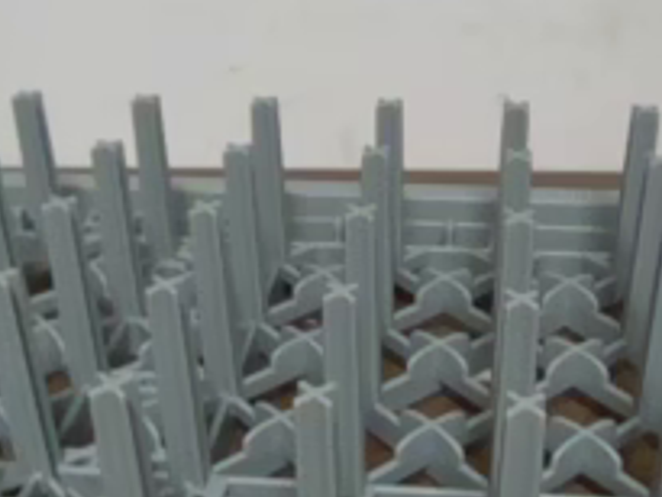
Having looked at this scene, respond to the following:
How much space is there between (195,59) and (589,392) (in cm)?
31.7

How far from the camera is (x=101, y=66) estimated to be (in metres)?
0.61

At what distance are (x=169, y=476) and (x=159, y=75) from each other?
0.32 meters

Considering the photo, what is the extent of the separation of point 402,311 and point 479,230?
2.25 inches

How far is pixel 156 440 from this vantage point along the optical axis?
0.36 m

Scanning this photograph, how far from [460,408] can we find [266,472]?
0.262 ft

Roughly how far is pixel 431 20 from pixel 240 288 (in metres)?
0.23

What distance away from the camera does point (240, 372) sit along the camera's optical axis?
1.304ft

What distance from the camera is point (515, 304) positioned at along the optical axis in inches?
11.80

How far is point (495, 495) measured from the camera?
271 millimetres

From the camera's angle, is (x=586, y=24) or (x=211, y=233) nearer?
(x=211, y=233)

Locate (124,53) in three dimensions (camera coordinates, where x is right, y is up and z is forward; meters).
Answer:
(-0.115, 0.107, 0.604)

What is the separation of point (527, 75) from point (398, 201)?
157 millimetres

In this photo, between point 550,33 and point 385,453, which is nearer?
point 385,453

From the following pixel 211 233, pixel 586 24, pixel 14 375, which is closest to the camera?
pixel 14 375

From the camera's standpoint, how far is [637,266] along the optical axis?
0.42m

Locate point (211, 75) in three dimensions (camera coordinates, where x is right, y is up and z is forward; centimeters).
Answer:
(-6.7, 9.6, 60.7)

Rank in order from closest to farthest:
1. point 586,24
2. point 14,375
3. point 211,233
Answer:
point 14,375 → point 211,233 → point 586,24

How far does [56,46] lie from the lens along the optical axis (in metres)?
0.61

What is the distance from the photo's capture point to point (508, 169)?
1.572ft

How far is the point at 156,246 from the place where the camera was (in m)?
0.48

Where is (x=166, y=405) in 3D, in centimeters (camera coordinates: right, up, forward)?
(-5.2, -5.0, 33.3)
